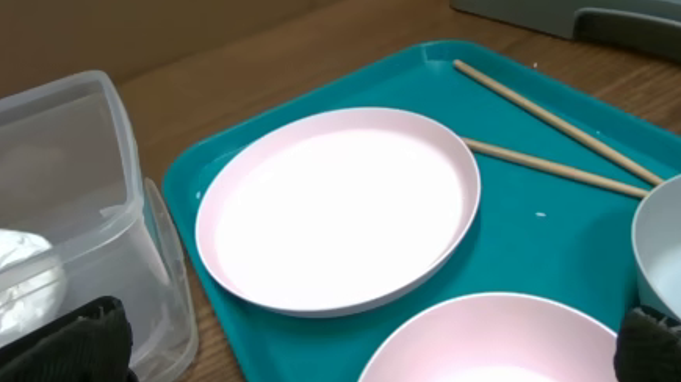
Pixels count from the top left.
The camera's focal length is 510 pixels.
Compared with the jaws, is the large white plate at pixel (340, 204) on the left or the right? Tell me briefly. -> Left!
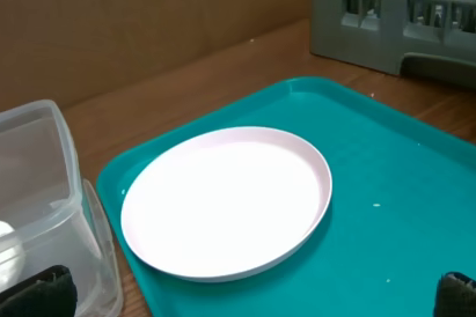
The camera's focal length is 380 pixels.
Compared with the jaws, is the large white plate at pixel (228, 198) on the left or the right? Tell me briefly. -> Left!
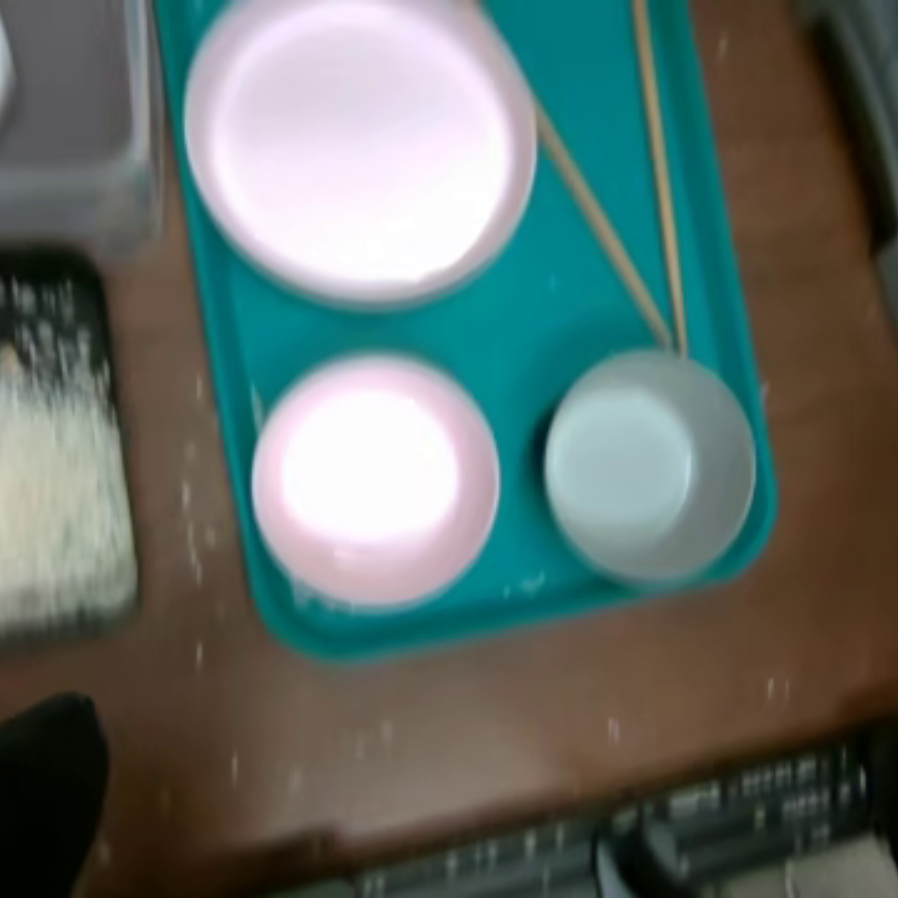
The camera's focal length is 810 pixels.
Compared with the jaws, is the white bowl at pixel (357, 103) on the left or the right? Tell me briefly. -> Left!
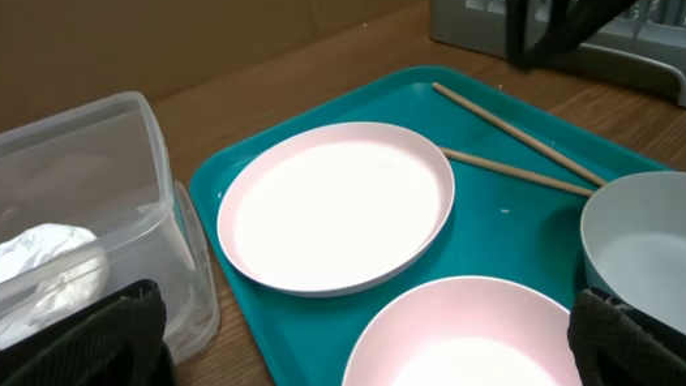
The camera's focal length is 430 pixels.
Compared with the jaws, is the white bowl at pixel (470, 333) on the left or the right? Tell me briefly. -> Right!
